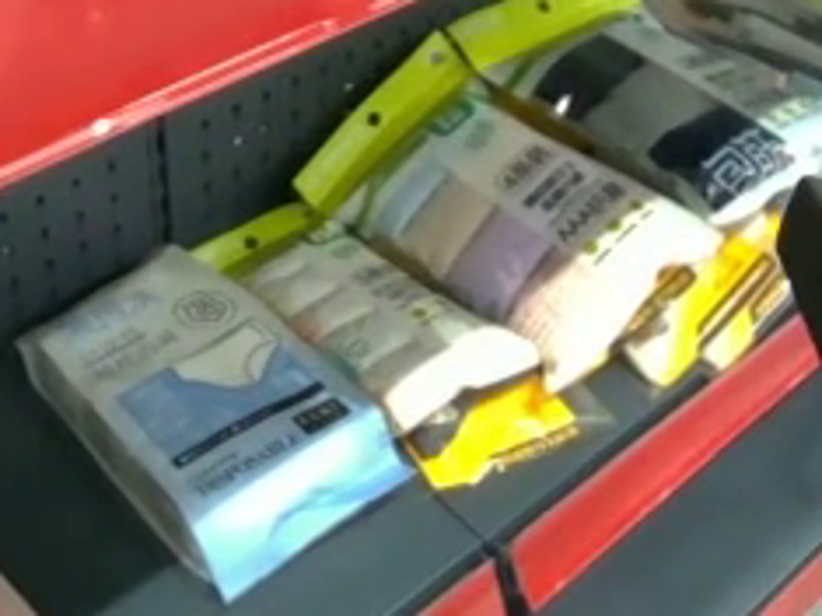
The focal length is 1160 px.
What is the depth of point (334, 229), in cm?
76.7
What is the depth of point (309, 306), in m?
0.69
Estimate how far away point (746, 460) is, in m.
1.10
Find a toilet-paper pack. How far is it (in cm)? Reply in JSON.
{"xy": [218, 414], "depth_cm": 61.1}
